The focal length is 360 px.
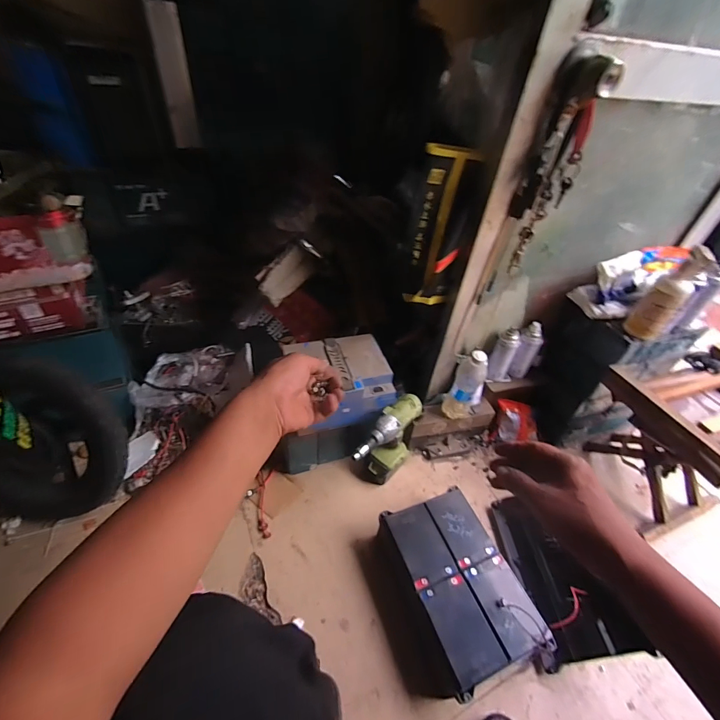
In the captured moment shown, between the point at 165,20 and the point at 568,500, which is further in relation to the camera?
the point at 165,20

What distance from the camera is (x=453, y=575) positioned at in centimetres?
70.7

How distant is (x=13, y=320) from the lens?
2.277 feet

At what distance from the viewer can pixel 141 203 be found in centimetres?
99.7

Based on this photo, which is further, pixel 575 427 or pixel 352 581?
pixel 575 427

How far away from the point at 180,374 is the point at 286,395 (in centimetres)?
69.8

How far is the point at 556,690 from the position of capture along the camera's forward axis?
678 millimetres

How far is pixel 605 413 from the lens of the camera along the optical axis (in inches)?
43.32

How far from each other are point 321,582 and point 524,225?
0.848 meters

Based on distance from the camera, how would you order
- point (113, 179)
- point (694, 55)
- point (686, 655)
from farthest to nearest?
point (113, 179) → point (694, 55) → point (686, 655)

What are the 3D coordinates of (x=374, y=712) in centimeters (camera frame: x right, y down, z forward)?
(2.6, 61.0, 62.6)

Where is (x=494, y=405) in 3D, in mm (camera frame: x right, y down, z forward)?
(394, 134, 1057)

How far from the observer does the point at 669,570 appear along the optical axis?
0.298 meters

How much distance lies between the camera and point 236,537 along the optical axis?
0.802m

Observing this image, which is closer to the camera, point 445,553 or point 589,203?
point 445,553

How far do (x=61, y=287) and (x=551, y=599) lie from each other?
1.181m

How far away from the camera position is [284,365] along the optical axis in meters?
0.406

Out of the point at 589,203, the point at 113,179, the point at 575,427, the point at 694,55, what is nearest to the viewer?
the point at 694,55

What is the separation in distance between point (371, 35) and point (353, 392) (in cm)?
76.3

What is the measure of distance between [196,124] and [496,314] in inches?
36.77

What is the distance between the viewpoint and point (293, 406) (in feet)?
1.307

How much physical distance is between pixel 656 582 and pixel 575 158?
0.663m

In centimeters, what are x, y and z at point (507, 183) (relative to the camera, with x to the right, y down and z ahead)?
(26.7, -31.9, 65.5)
